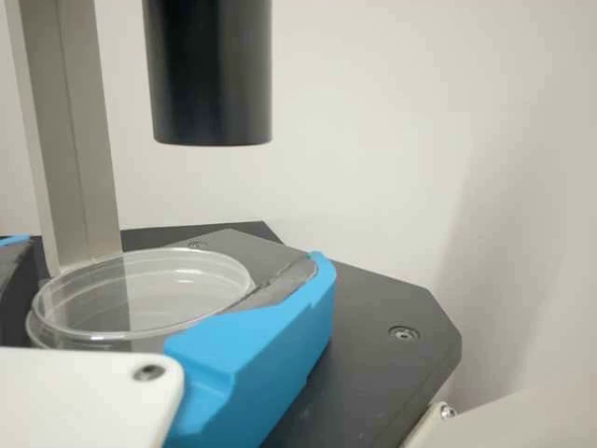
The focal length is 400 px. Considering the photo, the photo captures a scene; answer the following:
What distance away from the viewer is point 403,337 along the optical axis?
155 millimetres

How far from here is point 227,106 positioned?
0.146 meters

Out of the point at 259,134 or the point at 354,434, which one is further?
the point at 259,134

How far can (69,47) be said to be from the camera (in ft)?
0.770

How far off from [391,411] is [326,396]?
0.068ft

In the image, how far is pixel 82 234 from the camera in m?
0.254

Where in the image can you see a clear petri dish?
(141,288)

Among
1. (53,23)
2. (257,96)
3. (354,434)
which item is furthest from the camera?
(53,23)

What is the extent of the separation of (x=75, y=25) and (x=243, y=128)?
15.7 cm

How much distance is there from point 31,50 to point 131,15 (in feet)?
2.001

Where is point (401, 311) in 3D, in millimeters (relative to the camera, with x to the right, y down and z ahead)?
(45, 36, 170)

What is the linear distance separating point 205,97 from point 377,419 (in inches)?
4.70

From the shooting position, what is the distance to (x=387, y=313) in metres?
0.169

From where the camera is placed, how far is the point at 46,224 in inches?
9.69

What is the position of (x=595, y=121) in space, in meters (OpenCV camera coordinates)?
(0.278, -0.095, 0.379)

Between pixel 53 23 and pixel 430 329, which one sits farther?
pixel 53 23

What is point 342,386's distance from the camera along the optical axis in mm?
135

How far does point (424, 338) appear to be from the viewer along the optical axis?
0.503 ft
